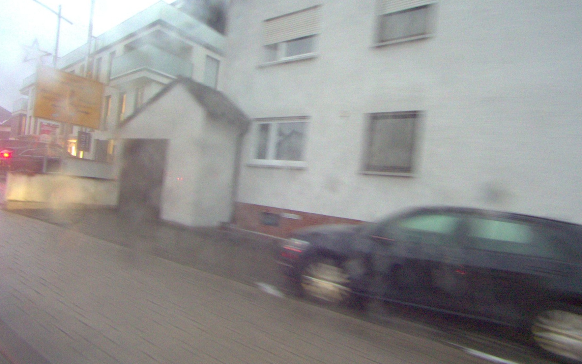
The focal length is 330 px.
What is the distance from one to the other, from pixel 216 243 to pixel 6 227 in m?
4.49

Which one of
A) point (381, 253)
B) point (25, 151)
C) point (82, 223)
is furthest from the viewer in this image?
point (25, 151)

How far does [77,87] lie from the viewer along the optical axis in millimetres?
10219

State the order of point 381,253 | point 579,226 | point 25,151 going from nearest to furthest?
point 381,253, point 579,226, point 25,151

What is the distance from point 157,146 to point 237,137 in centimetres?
245

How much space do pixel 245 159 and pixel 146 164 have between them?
319cm

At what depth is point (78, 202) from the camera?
32.4ft

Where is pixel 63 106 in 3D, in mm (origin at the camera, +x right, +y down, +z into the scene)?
(-6847, -2191, 9950)

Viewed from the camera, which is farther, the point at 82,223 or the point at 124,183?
the point at 124,183

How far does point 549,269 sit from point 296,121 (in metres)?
6.48

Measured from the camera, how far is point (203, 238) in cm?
842

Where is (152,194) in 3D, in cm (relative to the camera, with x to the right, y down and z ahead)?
(-422, 37, 990)

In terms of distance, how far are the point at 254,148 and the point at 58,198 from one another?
5841mm

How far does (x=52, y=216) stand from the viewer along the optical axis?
8198mm

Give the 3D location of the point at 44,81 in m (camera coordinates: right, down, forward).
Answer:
(-7.10, -2.77, 9.55)

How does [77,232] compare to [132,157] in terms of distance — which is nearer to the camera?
[77,232]

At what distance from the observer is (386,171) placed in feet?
23.6

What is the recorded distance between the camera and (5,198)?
10539 millimetres

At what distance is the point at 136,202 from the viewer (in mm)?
10298

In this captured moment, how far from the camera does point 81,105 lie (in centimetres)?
1032

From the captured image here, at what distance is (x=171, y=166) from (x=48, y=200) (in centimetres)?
359

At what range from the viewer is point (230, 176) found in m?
9.53
